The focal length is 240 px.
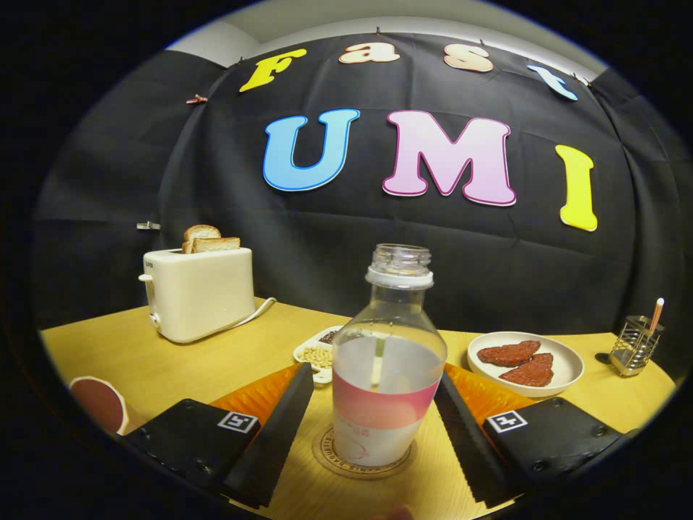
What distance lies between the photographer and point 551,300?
0.431 m

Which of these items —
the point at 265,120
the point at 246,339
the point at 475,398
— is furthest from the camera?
the point at 265,120

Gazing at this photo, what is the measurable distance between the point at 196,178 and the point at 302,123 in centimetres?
51.8

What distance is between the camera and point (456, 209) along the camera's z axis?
1.646ft

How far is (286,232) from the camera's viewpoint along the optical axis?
2.126ft

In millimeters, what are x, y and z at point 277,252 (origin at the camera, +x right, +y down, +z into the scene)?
(-199, -26, 662)

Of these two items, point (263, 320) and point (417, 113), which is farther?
point (417, 113)

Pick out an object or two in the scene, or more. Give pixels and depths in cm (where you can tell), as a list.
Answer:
- cup (99, 401)
- metal holder (635, 347)
- clear plastic bottle (387, 368)
- cream toaster (199, 292): 33.9 cm
- round wooden coaster (329, 456)
- wooden table (146, 361)

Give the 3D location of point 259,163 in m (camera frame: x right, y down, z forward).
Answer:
(-0.289, -0.355, 0.671)

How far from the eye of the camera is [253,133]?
0.680m

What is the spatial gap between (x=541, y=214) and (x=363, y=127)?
54.1cm

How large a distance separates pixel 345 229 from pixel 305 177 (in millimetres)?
211

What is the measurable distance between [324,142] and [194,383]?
0.687m

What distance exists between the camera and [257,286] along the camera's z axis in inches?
27.40

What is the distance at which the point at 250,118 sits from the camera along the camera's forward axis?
688 millimetres

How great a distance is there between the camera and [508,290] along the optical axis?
473mm

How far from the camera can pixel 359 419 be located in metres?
0.097

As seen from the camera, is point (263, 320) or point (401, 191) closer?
point (263, 320)
